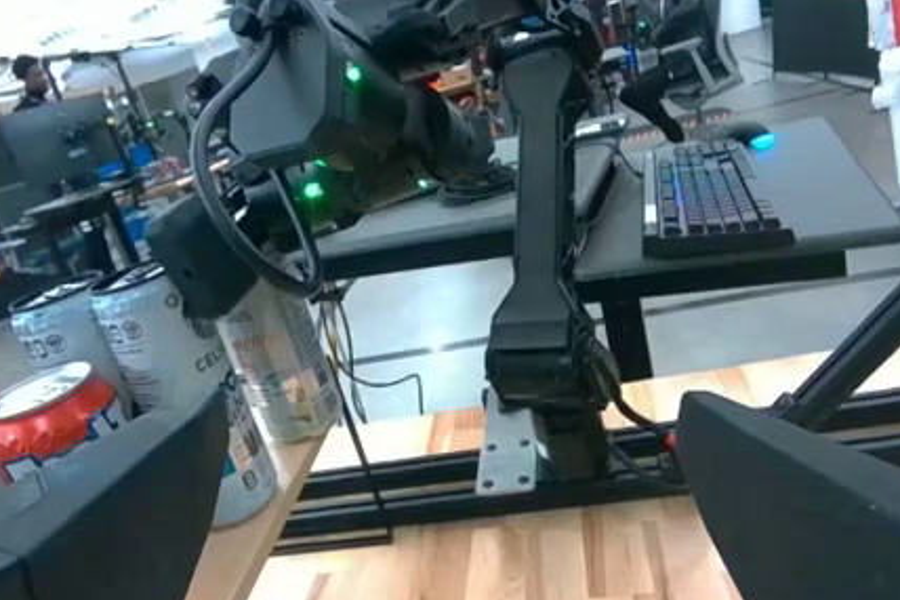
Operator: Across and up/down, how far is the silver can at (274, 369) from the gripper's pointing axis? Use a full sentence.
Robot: To line the gripper up with the silver can at (274, 369) in its own frame, it should move 3.5 inches to the left and 5.5 inches down.
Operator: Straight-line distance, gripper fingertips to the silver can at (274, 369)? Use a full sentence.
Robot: From the fingertips, the distance to the silver can at (274, 369) comes to 13.6 inches.
